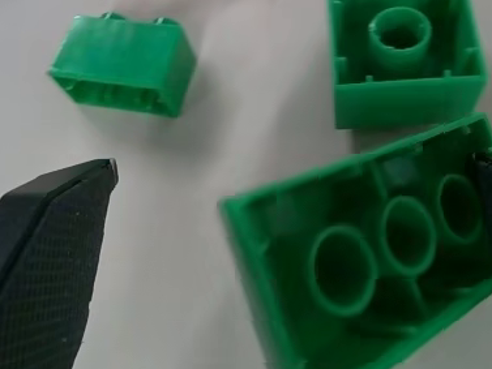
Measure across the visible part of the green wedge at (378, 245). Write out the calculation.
Physical span ≈ 3.4 cm
Edge pixels: (348, 158), (414, 350)
Span in the image = sqrt((414 - 348)^2 + (350 - 158)^2) = 203 px
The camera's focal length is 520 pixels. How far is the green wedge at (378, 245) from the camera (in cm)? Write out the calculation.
Depth = focal length * physical span / span in the image = 520 * 3.4 / 203 = 8.7 cm
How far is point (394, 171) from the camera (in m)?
0.098
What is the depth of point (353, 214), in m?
0.093
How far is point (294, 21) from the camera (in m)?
0.151
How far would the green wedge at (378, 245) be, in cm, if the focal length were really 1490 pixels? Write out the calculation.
Depth = focal length * physical span / span in the image = 1490 * 3.4 / 203 = 25.0 cm
